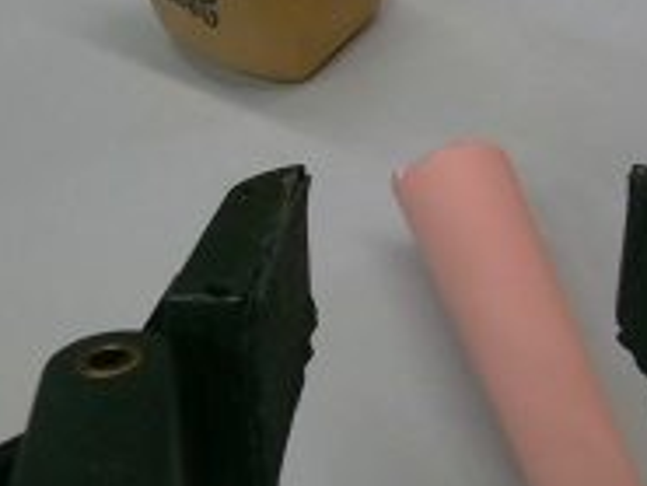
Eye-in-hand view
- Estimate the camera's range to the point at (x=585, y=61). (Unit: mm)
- 238 mm
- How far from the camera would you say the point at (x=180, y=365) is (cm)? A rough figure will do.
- 8 cm
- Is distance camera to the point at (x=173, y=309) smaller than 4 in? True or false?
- true
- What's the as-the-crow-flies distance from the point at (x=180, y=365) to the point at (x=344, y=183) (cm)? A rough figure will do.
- 15 cm
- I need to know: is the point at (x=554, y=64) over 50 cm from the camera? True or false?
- false
